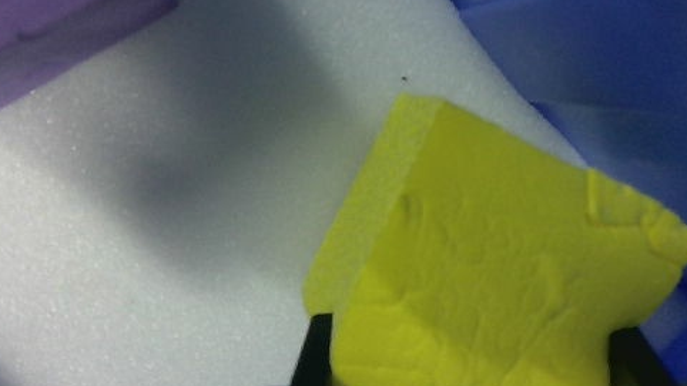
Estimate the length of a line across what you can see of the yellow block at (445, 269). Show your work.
Real size ~ 7.2 cm
Opposite edges: (338, 216), (606, 349)
Size in pixels = sqrt((606 - 338)**2 + (349 - 216)**2) = 299 px
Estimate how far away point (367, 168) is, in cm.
17.1
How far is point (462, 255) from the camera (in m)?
0.127
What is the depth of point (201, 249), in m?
0.173
